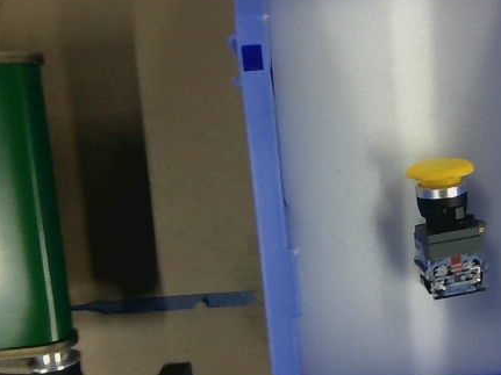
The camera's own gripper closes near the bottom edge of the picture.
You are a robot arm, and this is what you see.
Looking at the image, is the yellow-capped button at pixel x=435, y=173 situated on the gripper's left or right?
Right.
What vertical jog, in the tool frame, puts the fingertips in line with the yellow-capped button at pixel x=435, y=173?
4.4 centimetres up.
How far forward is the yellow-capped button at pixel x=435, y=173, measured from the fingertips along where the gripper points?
15.2 centimetres.
